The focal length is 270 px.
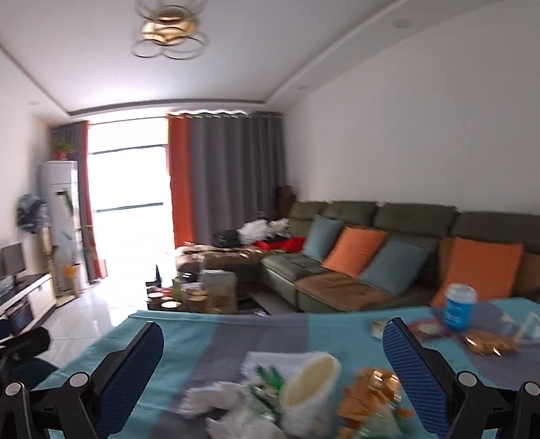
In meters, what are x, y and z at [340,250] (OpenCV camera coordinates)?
(0.559, 0.237, 2.074)

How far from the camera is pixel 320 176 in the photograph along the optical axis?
10.829 ft

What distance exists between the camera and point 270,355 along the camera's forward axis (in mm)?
349

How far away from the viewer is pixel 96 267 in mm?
3280

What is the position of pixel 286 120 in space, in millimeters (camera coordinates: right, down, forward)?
(254, -1583, 4106)

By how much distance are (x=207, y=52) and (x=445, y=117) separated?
7.183ft

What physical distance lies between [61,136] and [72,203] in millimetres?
1142

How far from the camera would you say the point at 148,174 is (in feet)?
12.45

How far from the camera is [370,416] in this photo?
0.594 ft

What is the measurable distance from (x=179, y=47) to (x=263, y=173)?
2403 millimetres

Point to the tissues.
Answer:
[252, 432]

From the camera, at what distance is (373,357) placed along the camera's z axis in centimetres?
34.3

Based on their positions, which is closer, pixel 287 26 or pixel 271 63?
pixel 287 26

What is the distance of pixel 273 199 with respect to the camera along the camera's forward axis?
4220 millimetres

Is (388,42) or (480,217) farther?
(388,42)

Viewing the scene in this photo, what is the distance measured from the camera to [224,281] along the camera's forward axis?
126.5 centimetres

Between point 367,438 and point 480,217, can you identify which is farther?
point 480,217

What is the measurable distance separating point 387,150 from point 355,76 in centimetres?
99.0
